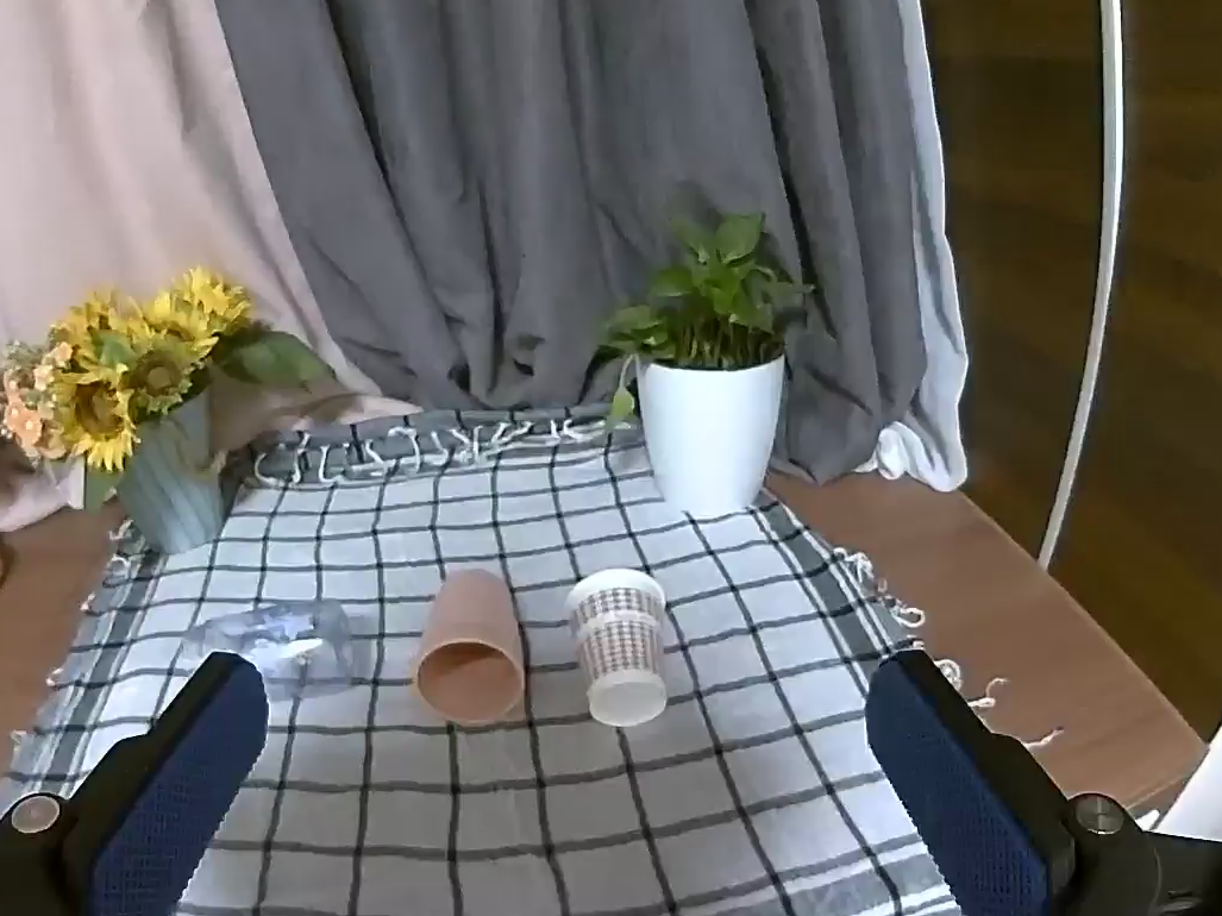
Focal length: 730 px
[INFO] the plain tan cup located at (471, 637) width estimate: 7 cm
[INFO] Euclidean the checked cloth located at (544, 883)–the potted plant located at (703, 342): 47 cm
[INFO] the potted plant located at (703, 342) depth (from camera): 66 cm
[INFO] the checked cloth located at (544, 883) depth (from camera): 36 cm
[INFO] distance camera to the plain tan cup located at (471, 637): 46 cm
